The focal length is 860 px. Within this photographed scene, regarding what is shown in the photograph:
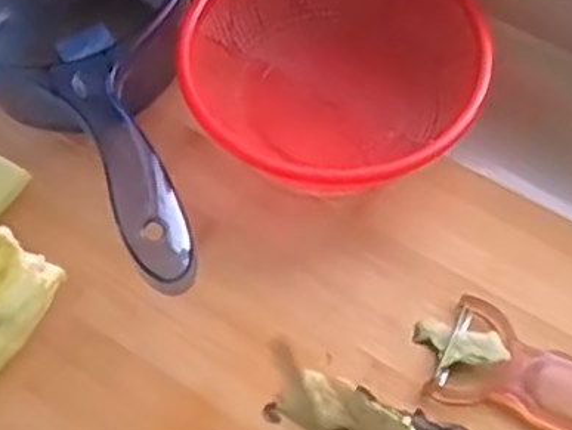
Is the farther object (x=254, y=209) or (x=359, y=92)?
(x=359, y=92)

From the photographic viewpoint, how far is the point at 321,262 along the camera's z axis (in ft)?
1.625

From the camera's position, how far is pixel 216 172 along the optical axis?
521 millimetres

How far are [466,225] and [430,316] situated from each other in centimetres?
6.4

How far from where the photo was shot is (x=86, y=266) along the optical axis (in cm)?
49.1

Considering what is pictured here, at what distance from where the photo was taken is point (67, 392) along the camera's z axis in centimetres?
46.2

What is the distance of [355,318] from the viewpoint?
1.565ft

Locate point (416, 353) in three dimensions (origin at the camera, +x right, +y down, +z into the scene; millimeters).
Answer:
(71, 76, 461)

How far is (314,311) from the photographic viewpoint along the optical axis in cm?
47.9

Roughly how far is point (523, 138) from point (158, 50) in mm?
348

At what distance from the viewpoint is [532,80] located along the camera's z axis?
712mm

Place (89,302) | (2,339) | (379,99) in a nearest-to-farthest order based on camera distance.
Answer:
(2,339)
(89,302)
(379,99)

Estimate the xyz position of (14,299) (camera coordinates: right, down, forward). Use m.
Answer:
(-0.137, 0.042, 0.435)

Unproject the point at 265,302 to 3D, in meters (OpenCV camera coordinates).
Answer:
(-0.012, 0.049, 0.481)

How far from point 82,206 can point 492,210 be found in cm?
24.8

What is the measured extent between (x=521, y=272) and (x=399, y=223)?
0.076 metres

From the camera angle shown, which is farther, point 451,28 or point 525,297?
point 451,28

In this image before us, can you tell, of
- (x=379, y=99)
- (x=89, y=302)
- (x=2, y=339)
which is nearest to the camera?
(x=2, y=339)

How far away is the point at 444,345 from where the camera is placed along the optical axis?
1.501ft

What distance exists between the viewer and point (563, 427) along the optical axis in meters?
0.436

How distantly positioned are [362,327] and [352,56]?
197 millimetres

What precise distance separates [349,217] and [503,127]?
282 millimetres

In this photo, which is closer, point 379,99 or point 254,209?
point 254,209
